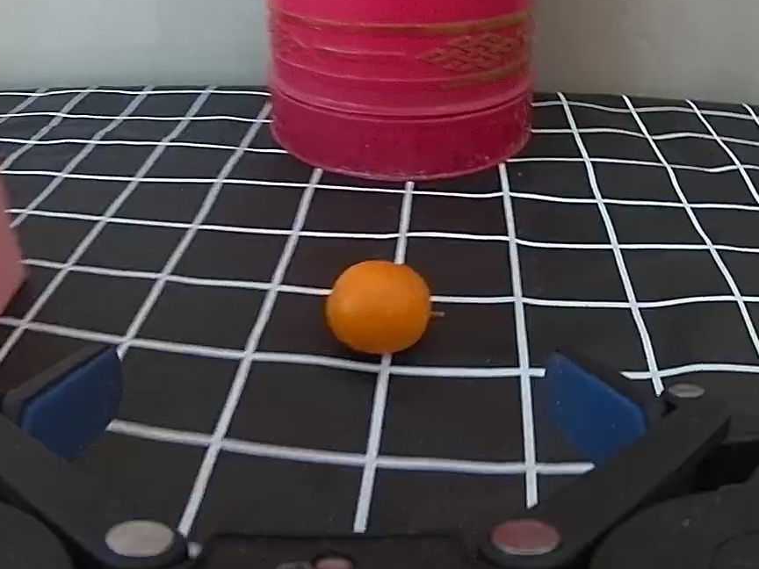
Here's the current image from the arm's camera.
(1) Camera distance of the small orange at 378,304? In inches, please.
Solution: 7.8 in
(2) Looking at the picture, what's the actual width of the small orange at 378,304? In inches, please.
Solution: 1.3 in
